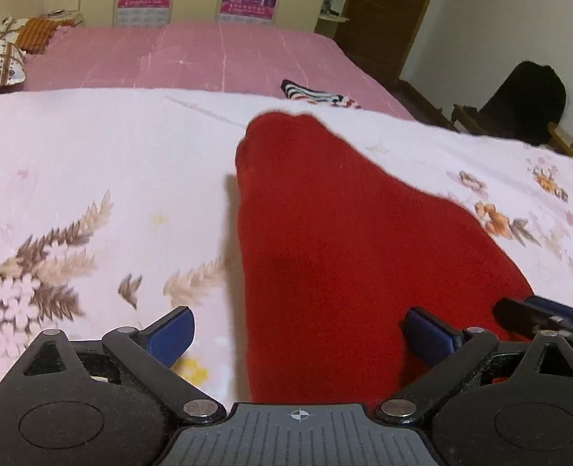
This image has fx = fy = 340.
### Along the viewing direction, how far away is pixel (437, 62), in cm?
273.8 centimeters

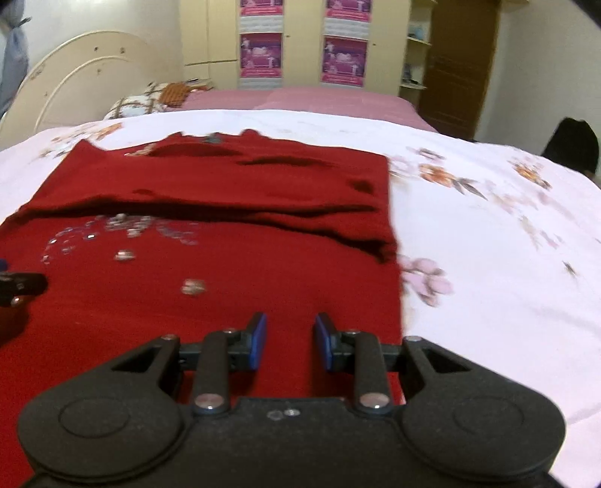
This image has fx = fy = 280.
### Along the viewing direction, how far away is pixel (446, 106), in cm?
250.1 centimeters

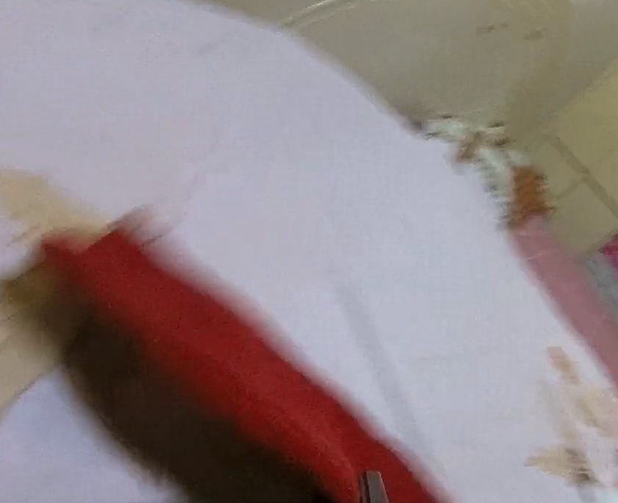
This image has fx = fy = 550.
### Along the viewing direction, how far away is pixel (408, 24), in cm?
116.8 centimeters

